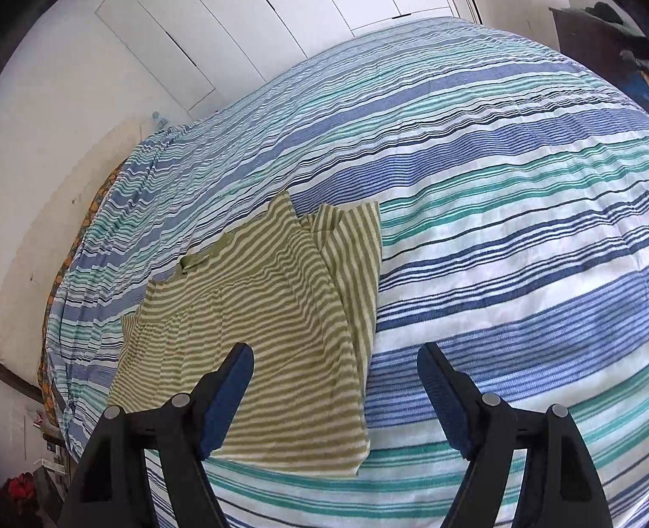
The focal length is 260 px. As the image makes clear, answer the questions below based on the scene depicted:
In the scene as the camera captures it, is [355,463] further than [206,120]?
No

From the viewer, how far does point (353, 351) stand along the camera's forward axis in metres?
0.157

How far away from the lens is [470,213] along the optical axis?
0.569 ft

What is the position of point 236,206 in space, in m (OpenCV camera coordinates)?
(-0.134, -0.088, 0.377)

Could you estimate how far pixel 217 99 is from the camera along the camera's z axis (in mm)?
1790

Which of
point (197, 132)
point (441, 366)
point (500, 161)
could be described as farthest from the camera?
point (197, 132)

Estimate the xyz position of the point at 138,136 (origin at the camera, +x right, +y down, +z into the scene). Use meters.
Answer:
(-1.176, -0.819, 1.200)

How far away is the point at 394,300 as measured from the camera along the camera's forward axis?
16.8cm

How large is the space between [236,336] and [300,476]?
13.9 cm

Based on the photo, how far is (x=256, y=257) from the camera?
271mm

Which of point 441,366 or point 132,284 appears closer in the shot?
point 441,366

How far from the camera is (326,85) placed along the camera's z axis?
1.748ft

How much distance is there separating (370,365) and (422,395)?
0.126ft

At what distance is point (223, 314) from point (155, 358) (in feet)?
0.518

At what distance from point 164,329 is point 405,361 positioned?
1.071 feet

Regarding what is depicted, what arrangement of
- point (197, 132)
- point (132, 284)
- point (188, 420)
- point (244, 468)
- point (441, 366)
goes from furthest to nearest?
point (197, 132) > point (132, 284) > point (244, 468) > point (441, 366) > point (188, 420)

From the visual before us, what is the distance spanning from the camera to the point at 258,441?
0.158 metres

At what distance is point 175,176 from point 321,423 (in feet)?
3.275

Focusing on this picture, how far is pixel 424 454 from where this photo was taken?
108 mm

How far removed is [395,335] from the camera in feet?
0.516

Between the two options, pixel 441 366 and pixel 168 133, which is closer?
pixel 441 366

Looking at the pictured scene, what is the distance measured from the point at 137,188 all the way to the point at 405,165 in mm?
1114

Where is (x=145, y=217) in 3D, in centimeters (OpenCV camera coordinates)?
(-64.6, -17.4, 77.9)
